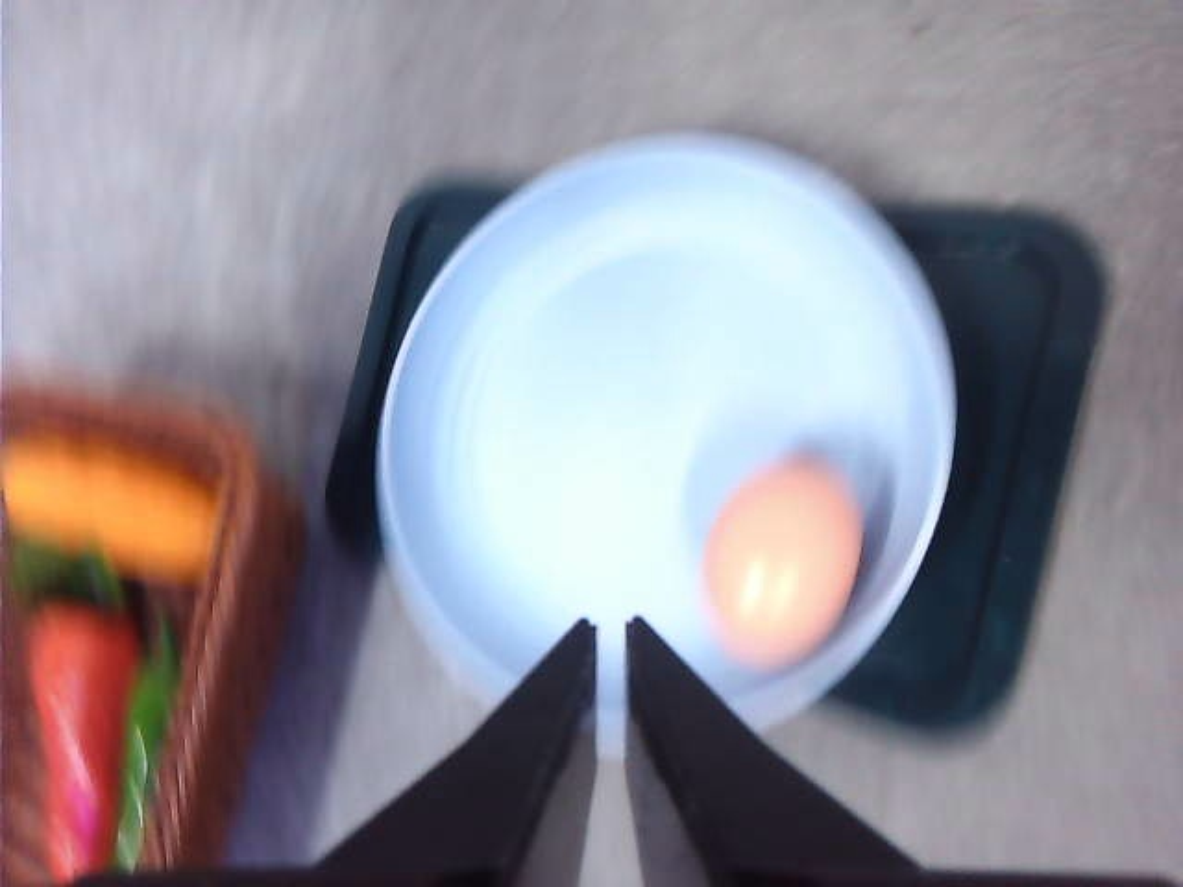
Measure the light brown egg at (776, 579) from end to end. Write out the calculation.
Real size: about 6.2 cm
Opposite edges: (755, 666), (806, 460)
Apparent size = sqrt((806 - 755)^2 + (666 - 460)^2) = 212 px
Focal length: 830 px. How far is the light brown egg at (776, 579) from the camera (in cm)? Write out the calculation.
Depth = focal length * real size / apparent size = 830 * 6.2 / 212 = 24.3 cm
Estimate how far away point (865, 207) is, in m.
0.271
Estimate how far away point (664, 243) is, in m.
0.290
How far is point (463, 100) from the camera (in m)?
0.353
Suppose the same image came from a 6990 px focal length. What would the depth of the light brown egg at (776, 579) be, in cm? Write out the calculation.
Depth = focal length * real size / apparent size = 6990 * 6.2 / 212 = 204.4 cm
